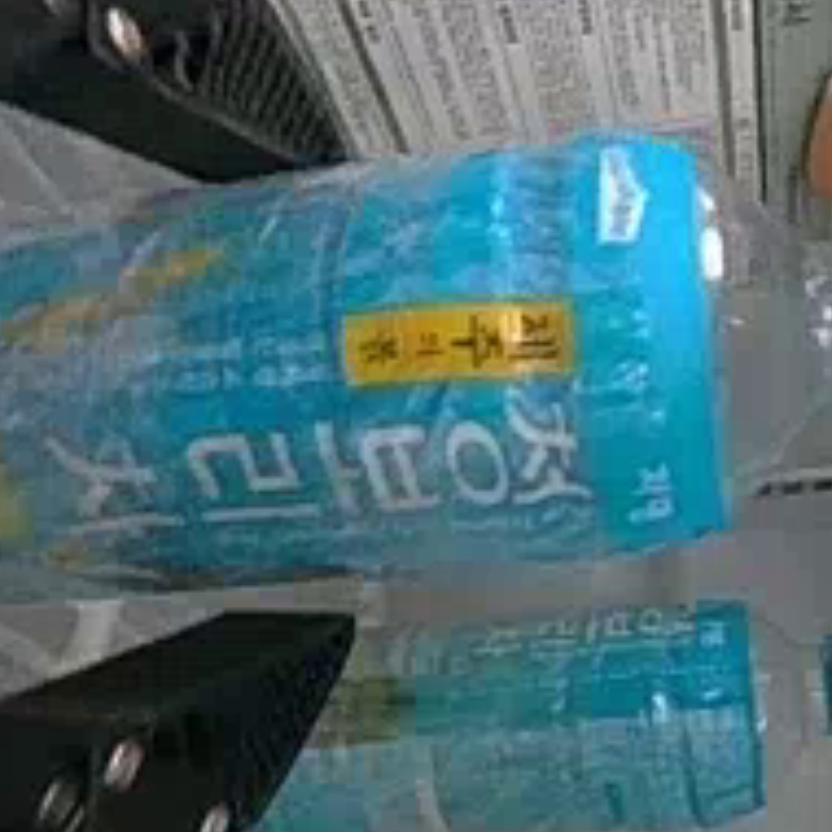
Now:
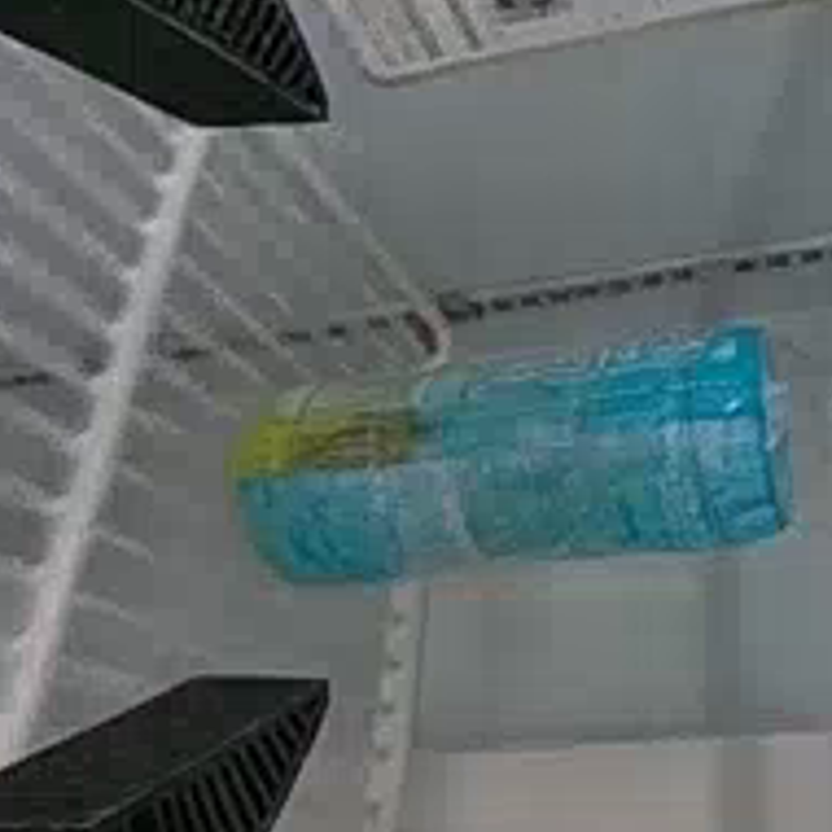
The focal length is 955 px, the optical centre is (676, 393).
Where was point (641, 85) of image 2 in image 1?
hidden
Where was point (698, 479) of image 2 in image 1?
[687, 765]
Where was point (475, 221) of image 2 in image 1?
hidden
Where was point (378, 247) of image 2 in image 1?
hidden
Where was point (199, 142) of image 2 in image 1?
hidden
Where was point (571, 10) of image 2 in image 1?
hidden
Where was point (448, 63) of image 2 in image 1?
hidden
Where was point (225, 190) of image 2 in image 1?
hidden
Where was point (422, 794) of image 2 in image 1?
out of view
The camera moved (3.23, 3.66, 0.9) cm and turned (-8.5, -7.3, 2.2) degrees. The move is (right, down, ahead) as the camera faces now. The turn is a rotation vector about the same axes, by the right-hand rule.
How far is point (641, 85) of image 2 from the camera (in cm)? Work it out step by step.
Same point in image 1: hidden, so can't triangulate
Estimated depth ≈ 32.5 cm
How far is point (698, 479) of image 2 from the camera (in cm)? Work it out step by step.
Same point in image 1: (687, 765)
Lens distortion: small
Corrected for the turn = (687, 765) rotated by (8.5, 7.3, -2.2) degrees = (818, 609)
Disparity in y = 609 - 479 = 130 px
Pixels from centre = 609 - 393 = 216 px
Depth = (focal length · move down - pixels from centre · move ahead) / disparity = (955 · 3.66 - 216 · 0.9) / 130 = (3495.3 - 194.4) / 130 = 3300.9 / 130 = 25.4 cm
